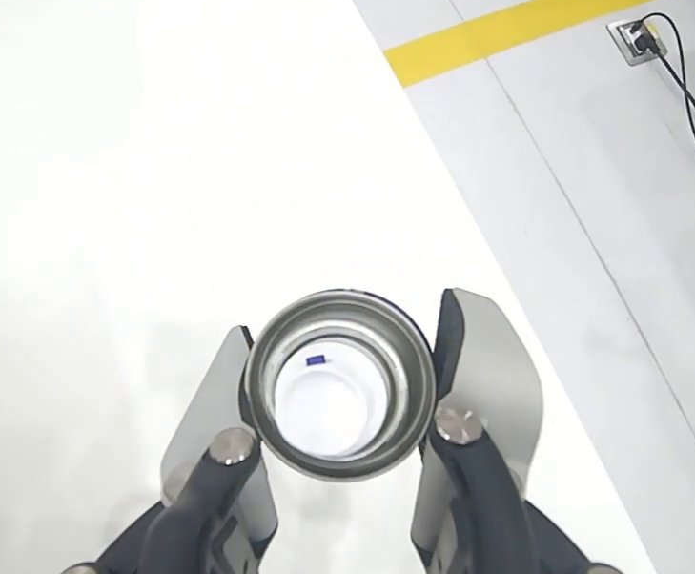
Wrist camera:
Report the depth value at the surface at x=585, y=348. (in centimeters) 86.5
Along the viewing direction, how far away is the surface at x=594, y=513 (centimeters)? 23.2
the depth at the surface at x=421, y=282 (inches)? 10.1
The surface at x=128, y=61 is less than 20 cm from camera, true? no
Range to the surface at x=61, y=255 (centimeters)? 25.0
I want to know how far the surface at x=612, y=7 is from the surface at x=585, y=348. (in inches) 34.2
